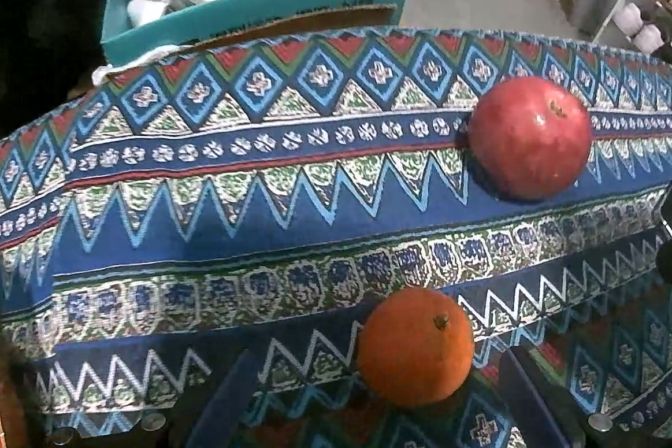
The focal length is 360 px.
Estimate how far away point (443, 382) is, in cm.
11.9
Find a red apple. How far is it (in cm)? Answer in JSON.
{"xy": [531, 137], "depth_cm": 15.0}
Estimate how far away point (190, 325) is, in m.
0.131
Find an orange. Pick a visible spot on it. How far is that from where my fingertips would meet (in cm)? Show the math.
Where the fingertips would meet: at (374, 344), depth ≈ 13.1 cm
Orange: at (415, 347), depth ≈ 11.7 cm
Forward = object depth - fingertip depth = 11.7 - 13.1 = -1.4 cm
Right of the fingertips ≈ 1.4 cm
Down from the fingertips ≈ -0.3 cm
Total distance = √(forward² + right² + down²) = √((-1.4)² + 1.4² + (-0.3)²) = 2.0 cm
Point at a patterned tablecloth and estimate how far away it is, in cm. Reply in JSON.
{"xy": [262, 221], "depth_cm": 16.2}
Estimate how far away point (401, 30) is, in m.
0.206
